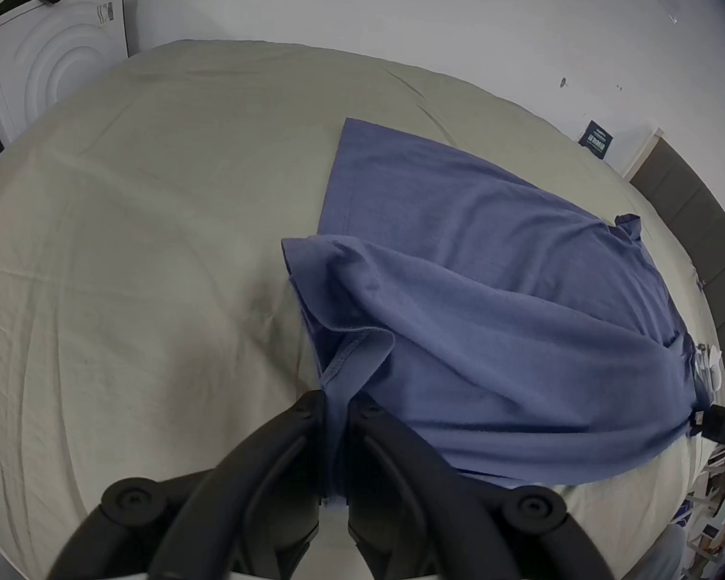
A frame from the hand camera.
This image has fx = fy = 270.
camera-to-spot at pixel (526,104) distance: 29 inches
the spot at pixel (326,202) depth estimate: 8 inches
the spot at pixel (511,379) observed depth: 6 inches
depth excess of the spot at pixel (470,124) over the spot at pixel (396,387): 10 inches
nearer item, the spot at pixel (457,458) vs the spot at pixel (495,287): the spot at pixel (457,458)
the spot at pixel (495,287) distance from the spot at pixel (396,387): 4 inches
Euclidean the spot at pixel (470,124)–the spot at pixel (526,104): 27 inches
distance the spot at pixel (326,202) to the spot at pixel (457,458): 7 inches
